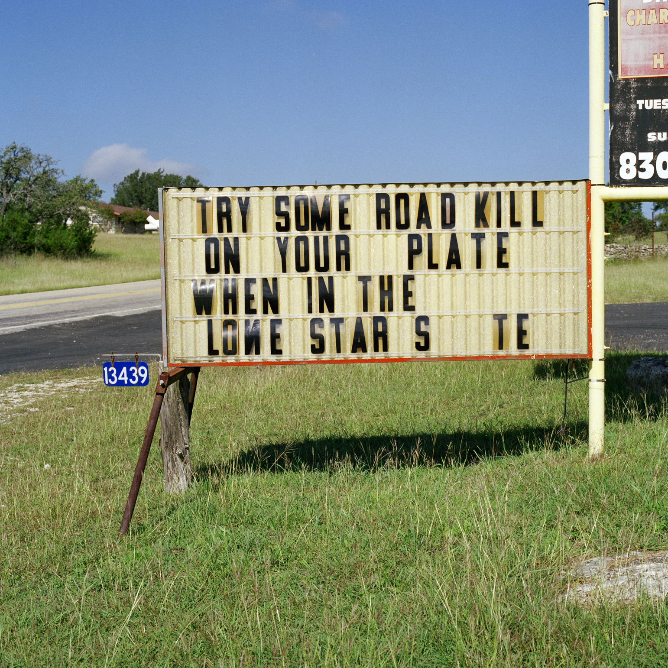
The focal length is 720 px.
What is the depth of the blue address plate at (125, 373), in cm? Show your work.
Opposite edges: (103, 373), (148, 373)
Real size ≈ 36.6 cm
Size in pixels = 148 − 103 = 45 px
Depth = focal length × real size ÷ size in pixels = 720 × 36.6 ÷ 45 = 585.6 cm
